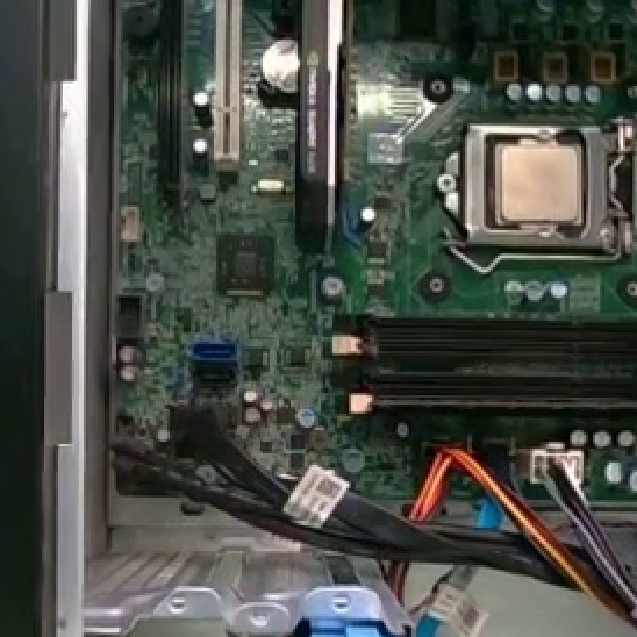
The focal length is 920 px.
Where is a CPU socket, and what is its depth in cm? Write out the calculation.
Location: (533, 191)
Endpoints: (443, 198), (633, 195)
Apparent size = sqrt((633 - 443)^2 + (198 - 195)^2) = 190 px
Actual size ≈ 7.2 cm
Depth = focal length * actual size / apparent size = 920 * 7.2 / 190 = 34.9 cm
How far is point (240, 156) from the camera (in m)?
0.336
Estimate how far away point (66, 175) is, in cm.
19.3
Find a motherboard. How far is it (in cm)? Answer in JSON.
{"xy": [440, 119], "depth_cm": 34.7}
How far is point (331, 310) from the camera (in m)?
0.345
